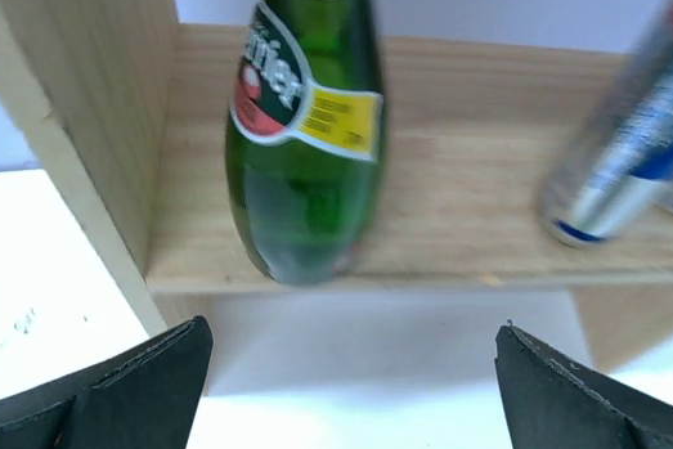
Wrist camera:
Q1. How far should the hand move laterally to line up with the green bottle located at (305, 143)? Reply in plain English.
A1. Looks like 1.7 cm to the left.

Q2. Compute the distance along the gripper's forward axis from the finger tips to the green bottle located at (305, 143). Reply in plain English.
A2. It's 6.0 cm.

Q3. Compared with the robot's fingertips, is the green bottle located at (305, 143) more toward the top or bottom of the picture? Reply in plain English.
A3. The green bottle located at (305, 143) is closer to the top edge than the robot's fingertips.

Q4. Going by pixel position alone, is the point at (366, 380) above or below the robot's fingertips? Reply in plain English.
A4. The point at (366, 380) appears below the robot's fingertips in the image.

